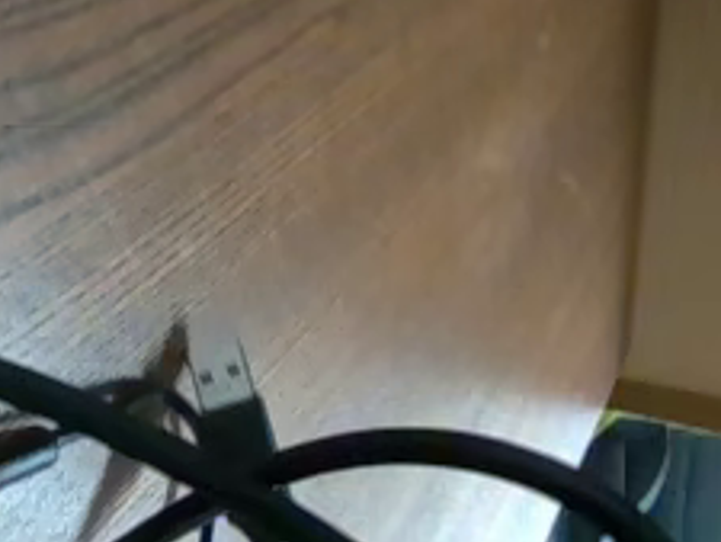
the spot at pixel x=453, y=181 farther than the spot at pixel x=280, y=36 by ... 13 centimeters
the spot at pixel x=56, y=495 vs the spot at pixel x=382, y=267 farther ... the spot at pixel x=382, y=267
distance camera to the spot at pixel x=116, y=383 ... 20 centimeters
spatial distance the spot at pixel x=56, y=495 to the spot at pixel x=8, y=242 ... 5 centimeters
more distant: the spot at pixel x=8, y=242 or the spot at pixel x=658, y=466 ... the spot at pixel x=658, y=466
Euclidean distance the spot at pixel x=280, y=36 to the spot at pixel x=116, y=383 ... 9 centimeters
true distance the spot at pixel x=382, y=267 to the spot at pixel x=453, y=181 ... 6 centimeters
